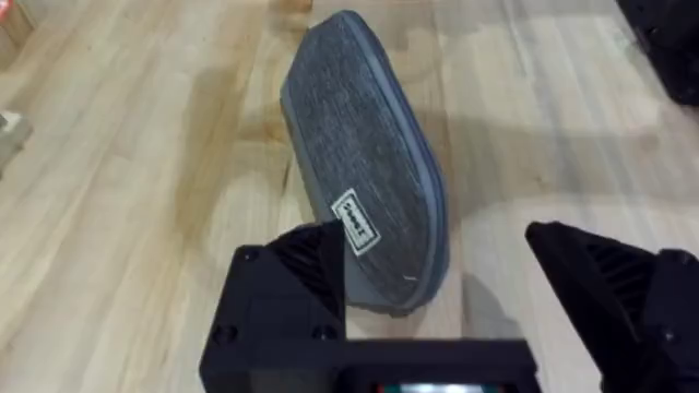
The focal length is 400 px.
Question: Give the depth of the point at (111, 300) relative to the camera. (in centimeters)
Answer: 24.5cm

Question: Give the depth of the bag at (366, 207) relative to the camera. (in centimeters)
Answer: 22.9cm

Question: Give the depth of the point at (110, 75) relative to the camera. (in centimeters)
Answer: 34.6cm

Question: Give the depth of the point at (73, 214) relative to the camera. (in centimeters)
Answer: 27.2cm

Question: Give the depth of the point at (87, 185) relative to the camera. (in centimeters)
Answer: 28.6cm

